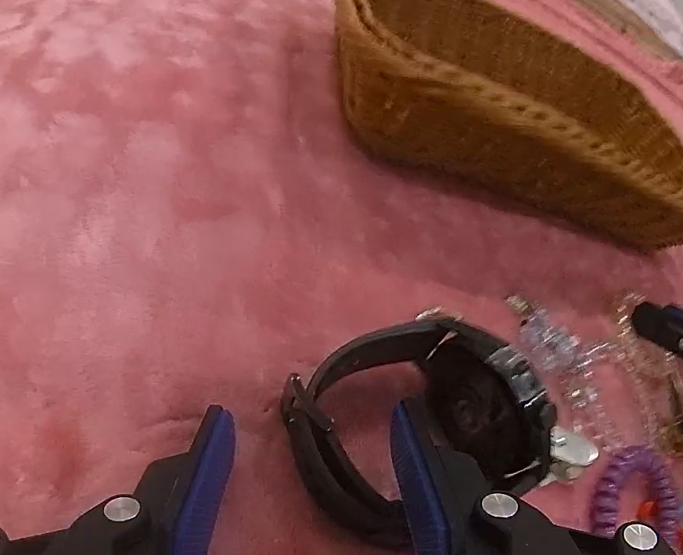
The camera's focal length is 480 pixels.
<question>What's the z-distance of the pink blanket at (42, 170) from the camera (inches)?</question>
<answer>Roughly 6 inches</answer>
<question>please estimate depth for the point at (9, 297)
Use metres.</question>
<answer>Roughly 0.12 metres</answer>
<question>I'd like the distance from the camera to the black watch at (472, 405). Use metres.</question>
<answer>Roughly 0.13 metres</answer>
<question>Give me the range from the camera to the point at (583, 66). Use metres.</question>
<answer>Roughly 0.33 metres</answer>
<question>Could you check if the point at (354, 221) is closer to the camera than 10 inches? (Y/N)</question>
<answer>Y</answer>
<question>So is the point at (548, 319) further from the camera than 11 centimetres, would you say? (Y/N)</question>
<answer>Y</answer>
